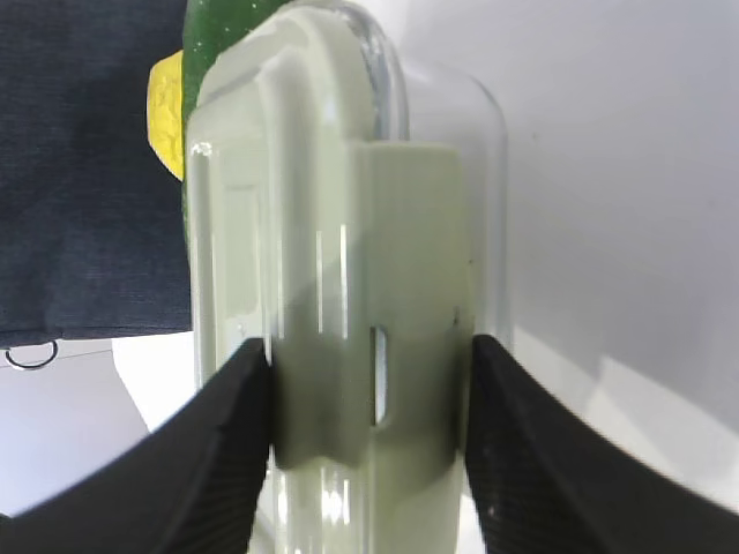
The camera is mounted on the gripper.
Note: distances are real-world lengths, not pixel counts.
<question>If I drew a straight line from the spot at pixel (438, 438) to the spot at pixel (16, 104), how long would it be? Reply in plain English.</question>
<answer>Around 11.8 in.</answer>
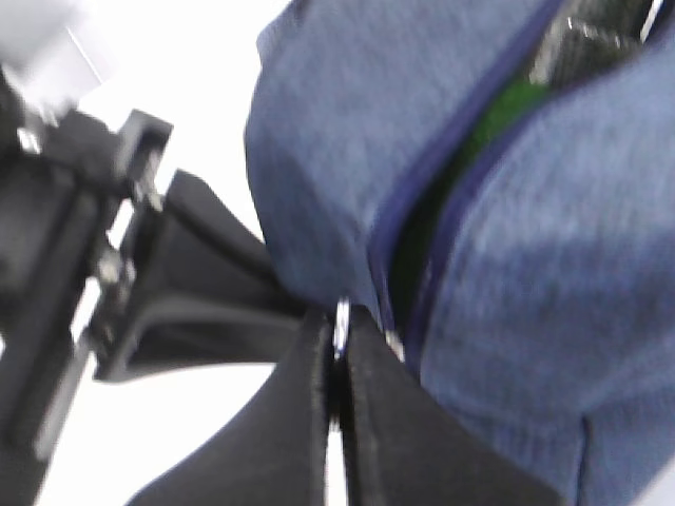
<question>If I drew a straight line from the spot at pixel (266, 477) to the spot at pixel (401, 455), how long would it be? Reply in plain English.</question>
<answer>Around 0.7 in.</answer>
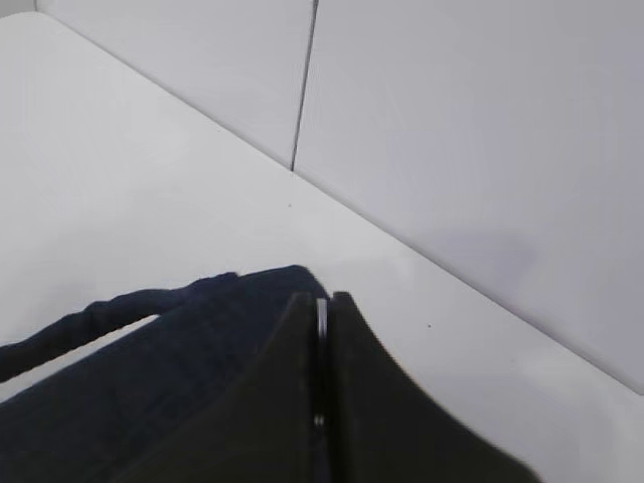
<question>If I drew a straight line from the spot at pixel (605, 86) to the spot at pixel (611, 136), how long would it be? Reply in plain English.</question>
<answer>Around 1.2 in.</answer>
